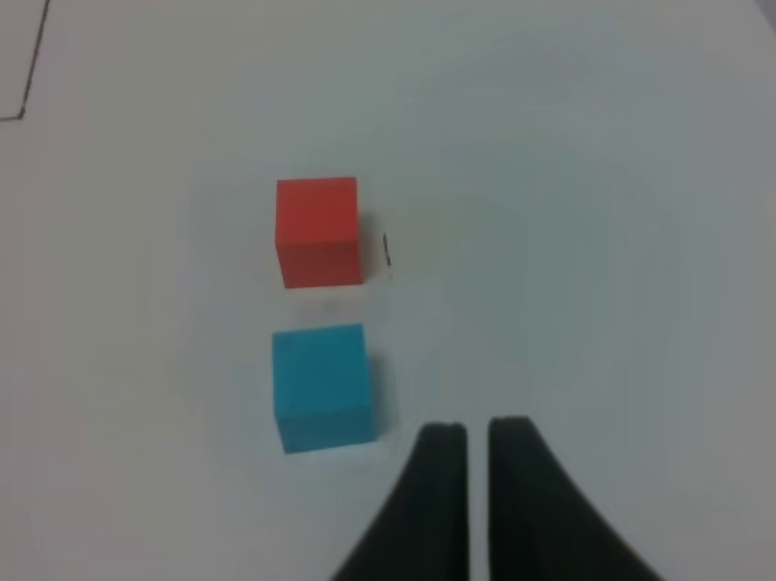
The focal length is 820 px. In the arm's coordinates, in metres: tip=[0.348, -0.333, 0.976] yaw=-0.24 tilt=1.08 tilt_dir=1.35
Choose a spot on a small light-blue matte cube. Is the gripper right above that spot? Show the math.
Small light-blue matte cube: at (322, 375)
Going straight down, the gripper lands: below the picture
Error right in the picture ≈ -0.059 m
Error up in the picture ≈ 0.130 m
Picture right, in the arm's axes = (cos(yaw), sin(yaw)) = (cos(-0.24), sin(-0.24)) = (0.971, -0.238)
Picture up, in the arm's axes = (-sin(yaw), cos(yaw)) = (0.238, 0.971)
Move = error right * picture right + error up * picture up = -0.059 * (0.971, -0.238) + 0.130 * (0.238, 0.971) = (-0.026, 0.140) m
Goal = tip + move = (0.348, -0.333) + (-0.026, 0.140) = (0.322, -0.193) m
Distance to move = sqrt((-0.026)^2 + 0.140^2) = 0.142 m
Lined up (within 0.02 m)? 0.142 >= 0.02, so no
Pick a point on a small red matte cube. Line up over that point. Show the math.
Small red matte cube: at (316, 217)
Going straight down, the gripper lands: below the picture
Error right in the picture ≈ -0.068 m
Error up in the picture ≈ 0.213 m
Picture right, in the arm's axes = (cos(yaw), sin(yaw)) = (cos(-0.24), sin(-0.24)) = (0.971, -0.238)
Picture up, in the arm's axes = (-sin(yaw), cos(yaw)) = (0.238, 0.971)
Move = error right * picture right + error up * picture up = -0.068 * (0.971, -0.238) + 0.213 * (0.238, 0.971) = (-0.015, 0.223) m
Goal = tip + move = (0.348, -0.333) + (-0.015, 0.223) = (0.333, -0.110) m
Distance to move = sqrt((-0.015)^2 + 0.223^2) = 0.224 m
Already lined up (within 0.02 m)? 0.224 >= 0.02, so no
